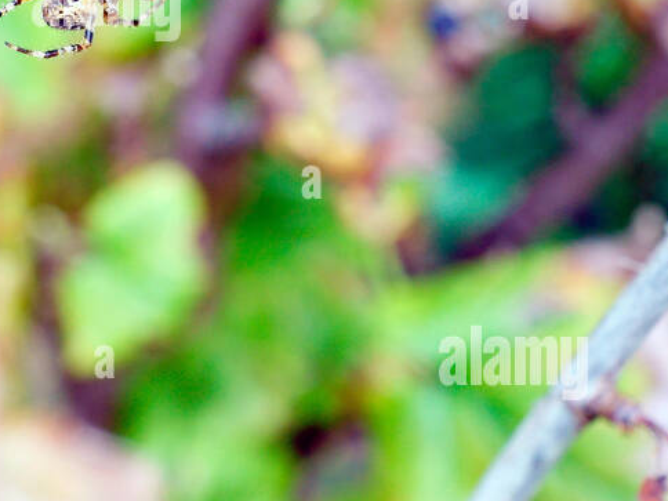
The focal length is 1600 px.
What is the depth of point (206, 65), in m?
0.289
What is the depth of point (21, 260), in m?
0.306
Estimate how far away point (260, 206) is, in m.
0.318
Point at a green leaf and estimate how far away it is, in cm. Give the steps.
Location: (134, 267)
Endpoints: (86, 371), (178, 166)
Apparent size = √((178 − 86)² + (371 − 166)²) = 225 px
Real size ≈ 3.8 cm
Distance from the camera = focal length × real size ÷ apparent size = 1600 × 3.8 ÷ 225 = 27.0 cm
